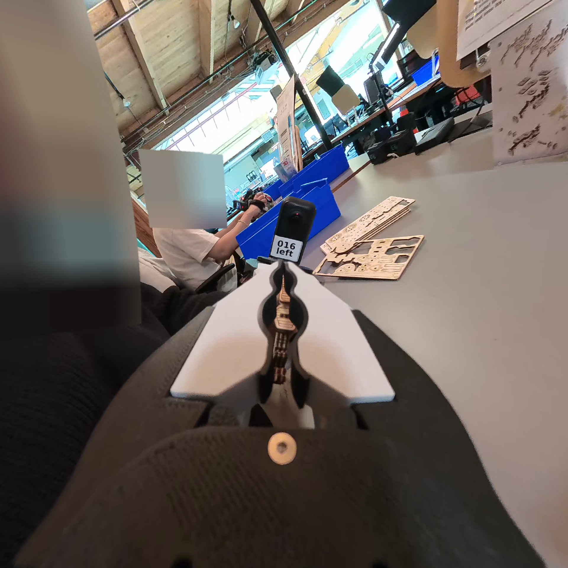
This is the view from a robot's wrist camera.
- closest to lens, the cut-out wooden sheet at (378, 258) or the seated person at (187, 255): the cut-out wooden sheet
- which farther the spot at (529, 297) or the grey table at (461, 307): the grey table at (461, 307)
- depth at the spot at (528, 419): 14.4cm
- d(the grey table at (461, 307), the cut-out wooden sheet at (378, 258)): 15.2cm
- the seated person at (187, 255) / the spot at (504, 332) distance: 122.4cm
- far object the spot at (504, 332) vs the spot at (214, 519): the spot at (504, 332)
